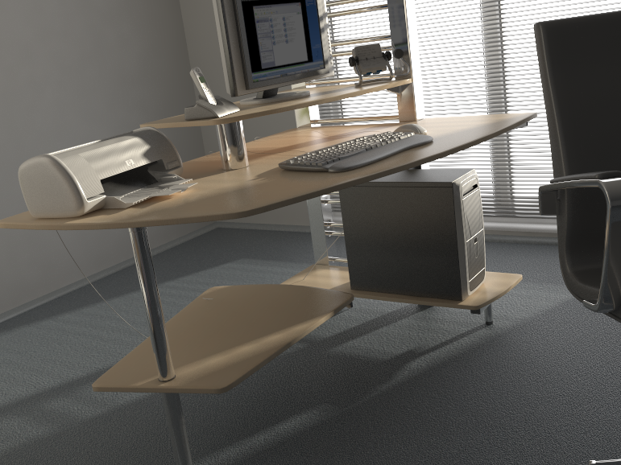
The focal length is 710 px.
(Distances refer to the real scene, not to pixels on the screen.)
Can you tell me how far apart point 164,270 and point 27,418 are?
4.85 feet

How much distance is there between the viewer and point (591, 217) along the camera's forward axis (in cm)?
157

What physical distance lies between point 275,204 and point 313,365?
3.22 feet

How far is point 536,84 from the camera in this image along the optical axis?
3.38 metres

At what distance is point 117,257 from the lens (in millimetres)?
3880

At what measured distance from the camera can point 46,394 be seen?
2496mm

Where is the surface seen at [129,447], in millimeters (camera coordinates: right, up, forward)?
(-530, -629, 2086)

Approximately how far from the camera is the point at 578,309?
8.59ft

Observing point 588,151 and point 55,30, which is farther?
point 55,30

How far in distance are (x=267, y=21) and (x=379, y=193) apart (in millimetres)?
704

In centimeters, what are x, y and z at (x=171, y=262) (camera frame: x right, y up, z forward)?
(-75, -16, 387)

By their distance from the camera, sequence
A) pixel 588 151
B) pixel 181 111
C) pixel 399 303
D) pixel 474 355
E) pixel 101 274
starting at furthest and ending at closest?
pixel 181 111
pixel 101 274
pixel 399 303
pixel 474 355
pixel 588 151

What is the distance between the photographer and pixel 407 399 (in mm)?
2153

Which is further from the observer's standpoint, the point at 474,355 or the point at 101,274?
the point at 101,274

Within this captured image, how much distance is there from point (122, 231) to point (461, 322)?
2.05 meters

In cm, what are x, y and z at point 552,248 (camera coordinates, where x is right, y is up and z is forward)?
(111, -7, 330)

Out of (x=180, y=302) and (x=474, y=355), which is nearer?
(x=474, y=355)

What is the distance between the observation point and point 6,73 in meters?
3.28

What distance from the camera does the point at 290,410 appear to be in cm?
217

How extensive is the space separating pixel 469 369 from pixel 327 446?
0.58 m

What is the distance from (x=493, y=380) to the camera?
2200 millimetres

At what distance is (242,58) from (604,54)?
1089 mm

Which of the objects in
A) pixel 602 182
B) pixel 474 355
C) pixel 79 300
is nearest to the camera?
pixel 602 182
